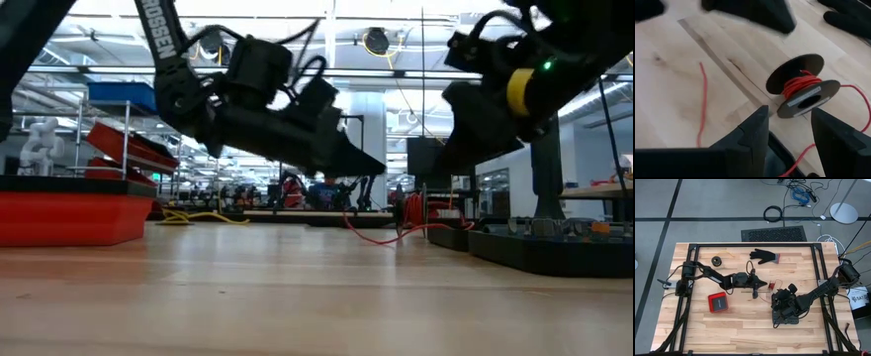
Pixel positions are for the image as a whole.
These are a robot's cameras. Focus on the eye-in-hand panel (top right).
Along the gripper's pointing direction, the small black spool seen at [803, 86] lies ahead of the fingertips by 0.043 m.
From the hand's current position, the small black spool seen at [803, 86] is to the right.
